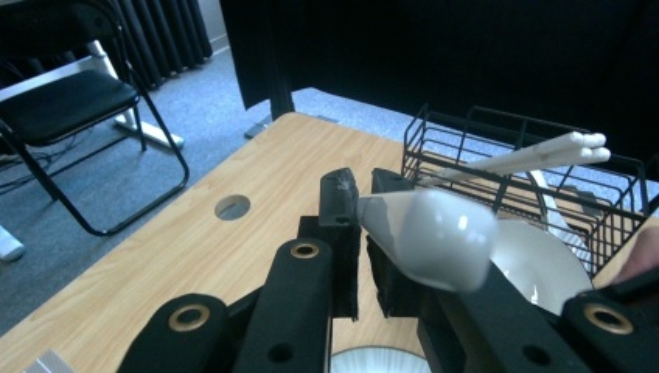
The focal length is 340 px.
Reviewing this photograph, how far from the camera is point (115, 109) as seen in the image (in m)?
1.139

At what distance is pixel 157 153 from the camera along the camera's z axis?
1608 mm

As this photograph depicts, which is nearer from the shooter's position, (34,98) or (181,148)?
(34,98)

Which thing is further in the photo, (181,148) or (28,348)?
(181,148)

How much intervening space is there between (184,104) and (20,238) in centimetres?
101.1

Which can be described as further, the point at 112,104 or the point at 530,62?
the point at 112,104

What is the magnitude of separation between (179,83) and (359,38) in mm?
1346

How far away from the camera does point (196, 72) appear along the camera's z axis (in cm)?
224.9

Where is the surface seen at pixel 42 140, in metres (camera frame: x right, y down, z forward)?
(-0.871, -0.142, 1.016)

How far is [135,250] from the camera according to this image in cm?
42.1

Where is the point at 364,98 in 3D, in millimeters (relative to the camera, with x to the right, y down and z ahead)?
(156, -398, 1514)

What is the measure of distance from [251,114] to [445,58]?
105.3 cm

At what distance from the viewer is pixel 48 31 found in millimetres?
936

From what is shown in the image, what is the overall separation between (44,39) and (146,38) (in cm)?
115.2

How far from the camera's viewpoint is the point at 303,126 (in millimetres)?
611

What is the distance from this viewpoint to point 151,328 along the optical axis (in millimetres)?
54

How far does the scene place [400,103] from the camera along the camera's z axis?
1.414 m
